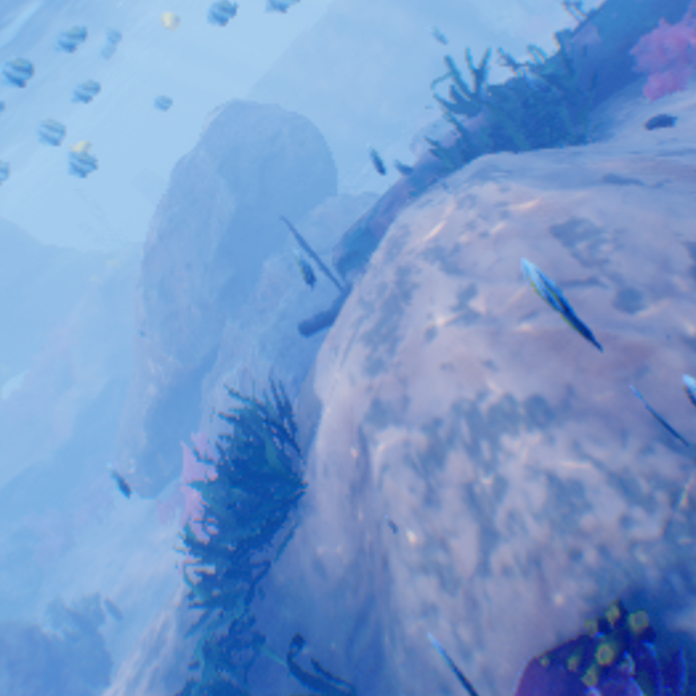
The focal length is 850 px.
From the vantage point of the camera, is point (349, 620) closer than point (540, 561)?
No

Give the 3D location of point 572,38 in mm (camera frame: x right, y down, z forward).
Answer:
(2988, -4177, 11242)

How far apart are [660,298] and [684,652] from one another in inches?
95.1

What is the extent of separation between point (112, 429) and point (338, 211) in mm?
12571

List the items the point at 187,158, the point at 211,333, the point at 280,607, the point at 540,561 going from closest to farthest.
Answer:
the point at 540,561 < the point at 280,607 < the point at 211,333 < the point at 187,158

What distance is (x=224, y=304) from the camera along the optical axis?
2000 centimetres

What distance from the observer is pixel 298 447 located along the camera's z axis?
8950mm

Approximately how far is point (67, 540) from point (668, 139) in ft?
64.6

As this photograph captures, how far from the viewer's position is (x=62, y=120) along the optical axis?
173ft

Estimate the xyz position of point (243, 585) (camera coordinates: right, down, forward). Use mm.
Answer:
(-1168, 2376, 9584)

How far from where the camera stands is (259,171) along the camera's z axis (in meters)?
22.8

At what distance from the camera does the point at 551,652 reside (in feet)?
21.5

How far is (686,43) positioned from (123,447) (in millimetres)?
14880

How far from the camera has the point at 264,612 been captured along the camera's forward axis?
9640mm

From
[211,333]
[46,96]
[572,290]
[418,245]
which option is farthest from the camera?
[46,96]

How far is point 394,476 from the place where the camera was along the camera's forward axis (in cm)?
770

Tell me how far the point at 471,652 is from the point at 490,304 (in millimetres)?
2662

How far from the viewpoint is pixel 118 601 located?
1905 centimetres

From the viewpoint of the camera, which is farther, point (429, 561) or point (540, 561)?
point (429, 561)

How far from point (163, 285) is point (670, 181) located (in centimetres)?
1428

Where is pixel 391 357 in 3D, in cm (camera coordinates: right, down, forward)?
(36, 2, 811)

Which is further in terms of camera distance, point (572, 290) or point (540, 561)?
point (572, 290)

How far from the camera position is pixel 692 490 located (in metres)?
6.49
